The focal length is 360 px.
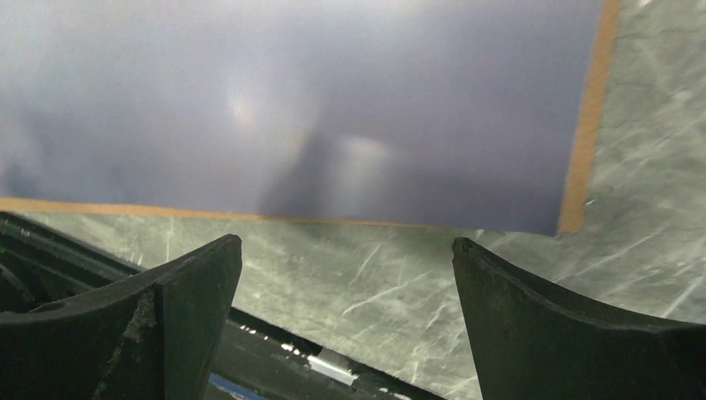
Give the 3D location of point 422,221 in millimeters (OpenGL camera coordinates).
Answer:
(26, -9, -149)

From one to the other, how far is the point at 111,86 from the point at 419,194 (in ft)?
0.47

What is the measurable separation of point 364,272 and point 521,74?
106mm

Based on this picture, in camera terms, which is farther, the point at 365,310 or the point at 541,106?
the point at 365,310

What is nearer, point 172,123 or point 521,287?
point 521,287

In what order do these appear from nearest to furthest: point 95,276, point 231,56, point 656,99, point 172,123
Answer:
point 656,99
point 231,56
point 172,123
point 95,276

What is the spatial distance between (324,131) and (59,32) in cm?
12.3

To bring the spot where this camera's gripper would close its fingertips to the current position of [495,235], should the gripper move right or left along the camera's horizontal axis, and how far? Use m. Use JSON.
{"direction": "right", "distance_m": 0.061}

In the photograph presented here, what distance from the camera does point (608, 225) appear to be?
0.13 metres

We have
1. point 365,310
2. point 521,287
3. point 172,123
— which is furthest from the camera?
point 365,310

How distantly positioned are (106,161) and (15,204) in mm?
87

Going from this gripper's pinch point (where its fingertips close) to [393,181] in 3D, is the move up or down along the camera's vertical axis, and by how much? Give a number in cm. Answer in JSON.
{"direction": "up", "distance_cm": 2.5}

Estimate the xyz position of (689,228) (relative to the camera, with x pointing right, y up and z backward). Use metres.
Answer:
(0.117, -0.011, -0.126)

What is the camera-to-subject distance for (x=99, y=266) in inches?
8.59

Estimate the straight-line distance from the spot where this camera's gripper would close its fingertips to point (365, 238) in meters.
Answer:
0.02

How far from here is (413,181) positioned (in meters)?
0.14

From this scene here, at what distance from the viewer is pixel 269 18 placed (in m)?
0.13

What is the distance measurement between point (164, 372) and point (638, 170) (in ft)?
0.52

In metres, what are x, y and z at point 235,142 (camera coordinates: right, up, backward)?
(-0.053, 0.024, -0.154)

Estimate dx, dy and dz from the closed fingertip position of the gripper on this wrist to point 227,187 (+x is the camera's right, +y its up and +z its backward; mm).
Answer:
(-55, 24, -17)

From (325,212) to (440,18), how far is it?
0.09 meters

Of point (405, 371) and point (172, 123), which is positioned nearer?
point (172, 123)

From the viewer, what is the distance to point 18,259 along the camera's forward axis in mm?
222

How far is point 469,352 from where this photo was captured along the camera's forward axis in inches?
7.01

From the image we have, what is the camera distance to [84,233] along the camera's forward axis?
0.21 metres

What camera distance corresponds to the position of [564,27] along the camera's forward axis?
106mm

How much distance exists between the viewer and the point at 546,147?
0.12m
